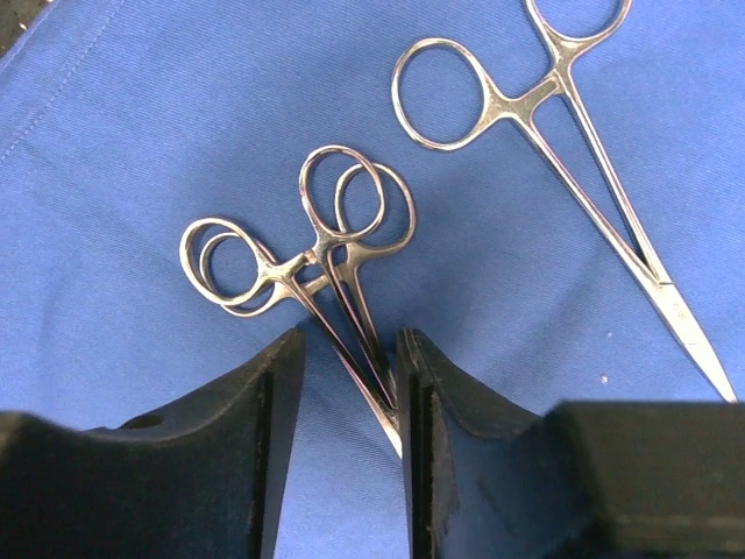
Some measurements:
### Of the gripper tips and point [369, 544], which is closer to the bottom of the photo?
Point [369, 544].

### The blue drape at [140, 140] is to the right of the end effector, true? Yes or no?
No.

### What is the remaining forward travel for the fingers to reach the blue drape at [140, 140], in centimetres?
3.7

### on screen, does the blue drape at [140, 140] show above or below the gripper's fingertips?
Above.

